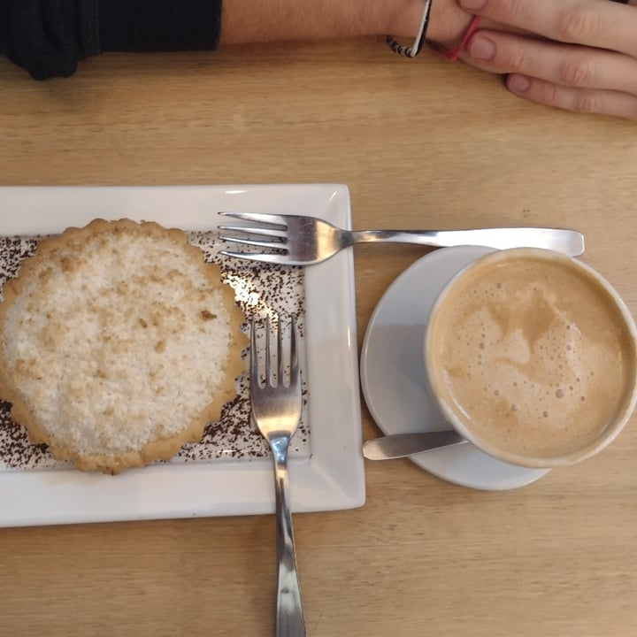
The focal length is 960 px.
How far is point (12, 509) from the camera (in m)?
0.45
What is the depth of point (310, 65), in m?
0.53
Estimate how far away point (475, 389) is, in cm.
43.6
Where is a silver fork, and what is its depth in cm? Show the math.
Position in the image: (333, 239)
Edge pixels: (222, 236), (583, 239)
Apparent size = sqrt((583 - 222)**2 + (239 - 236)**2) = 361 px
Actual size ~ 18.5 cm
Depth = focal length * actual size / apparent size = 960 * 18.5 / 361 = 49.2 cm
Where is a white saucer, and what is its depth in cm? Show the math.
Position in the image: (408, 373)
Edge pixels: (395, 280), (456, 483)
Apparent size = sqrt((456 - 395)**2 + (483 - 280)**2) = 212 px
Actual size ~ 10.6 cm
Depth = focal length * actual size / apparent size = 960 * 10.6 / 212 = 48.0 cm
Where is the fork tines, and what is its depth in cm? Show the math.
Position in the image: (274, 357)
Edge pixels: (272, 317), (276, 386)
Apparent size = sqrt((276 - 272)**2 + (386 - 317)**2) = 69 px
Actual size ~ 3.5 cm
Depth = focal length * actual size / apparent size = 960 * 3.5 / 69 = 48.7 cm
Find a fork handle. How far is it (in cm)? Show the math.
Position in the image: (480, 238)
Edge pixels: (349, 236), (583, 240)
Apparent size = sqrt((583 - 349)**2 + (240 - 236)**2) = 234 px
Actual size ~ 12.2 cm
Depth = focal length * actual size / apparent size = 960 * 12.2 / 234 = 50.1 cm
